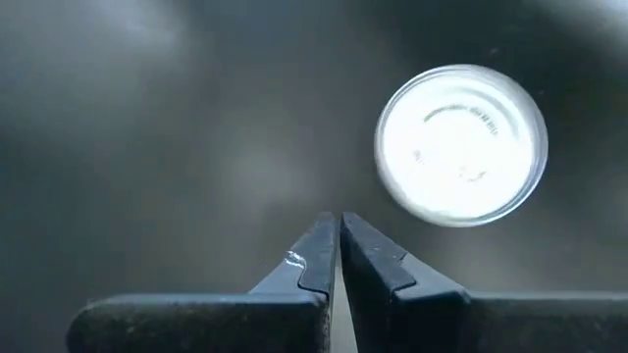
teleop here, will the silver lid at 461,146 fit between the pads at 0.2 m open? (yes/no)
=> Yes
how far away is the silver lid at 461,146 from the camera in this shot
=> Around 0.201 m
